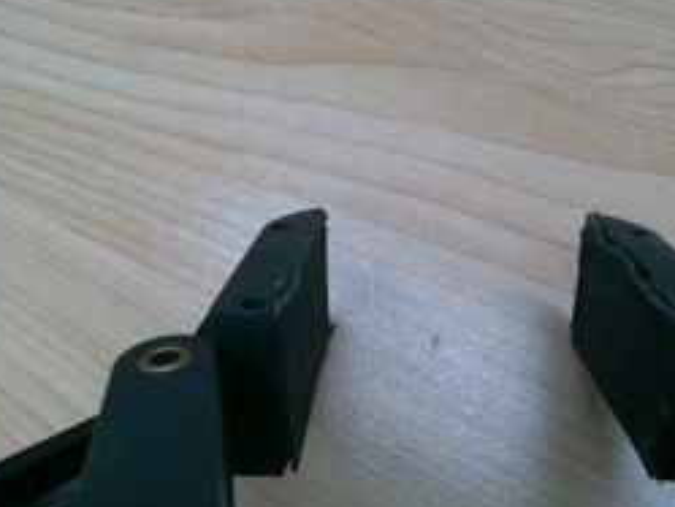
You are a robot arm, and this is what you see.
- the surface at column 31, row 196 distance from lens (cm): 13.3
- lens-to-surface at column 267, row 201 distance (cm): 12.8
- camera range to the surface at column 467, row 245 (cm): 11.8
- camera-to-surface at column 267, row 372 distance (cm): 7.3
- extra camera distance the surface at column 332, row 288 compared to the surface at column 540, row 473 (cm): 2.2
- Distance (the surface at column 267, row 201, the surface at column 540, row 473) (cm): 7.5
